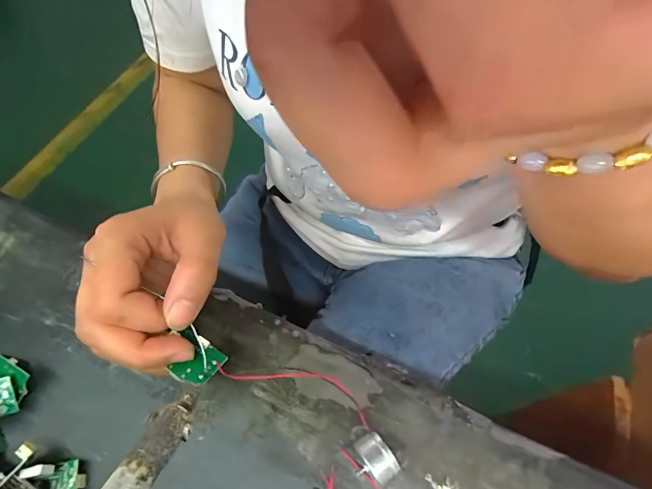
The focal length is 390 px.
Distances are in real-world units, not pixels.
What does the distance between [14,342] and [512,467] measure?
0.288 m

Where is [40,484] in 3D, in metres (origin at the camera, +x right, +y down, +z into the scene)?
(-0.146, 0.122, 0.191)

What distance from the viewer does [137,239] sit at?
189mm

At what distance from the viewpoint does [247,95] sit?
0.871 ft

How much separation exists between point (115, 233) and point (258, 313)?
0.099 metres

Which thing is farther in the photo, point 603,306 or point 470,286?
point 603,306

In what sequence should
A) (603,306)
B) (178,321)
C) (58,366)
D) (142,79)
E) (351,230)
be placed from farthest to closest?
(603,306) > (142,79) > (351,230) > (58,366) > (178,321)

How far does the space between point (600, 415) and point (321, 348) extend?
618 millimetres

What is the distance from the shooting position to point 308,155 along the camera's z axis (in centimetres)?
28.8

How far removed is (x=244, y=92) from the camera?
26.4 cm

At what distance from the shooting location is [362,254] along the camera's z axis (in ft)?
1.346

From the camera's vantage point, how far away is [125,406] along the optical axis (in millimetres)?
214

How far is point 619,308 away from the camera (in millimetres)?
867

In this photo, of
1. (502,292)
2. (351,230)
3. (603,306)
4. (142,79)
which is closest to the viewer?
(351,230)

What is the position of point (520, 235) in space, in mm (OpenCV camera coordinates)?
(213, -10, 450)

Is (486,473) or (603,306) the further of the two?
(603,306)

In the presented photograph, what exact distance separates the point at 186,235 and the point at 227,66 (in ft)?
0.429

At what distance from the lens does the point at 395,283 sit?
0.373 m

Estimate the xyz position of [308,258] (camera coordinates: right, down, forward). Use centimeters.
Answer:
(-2.1, 1.6, 46.1)

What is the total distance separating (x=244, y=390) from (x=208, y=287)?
70mm

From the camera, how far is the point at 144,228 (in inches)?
7.63

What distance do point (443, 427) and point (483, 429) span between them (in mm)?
21
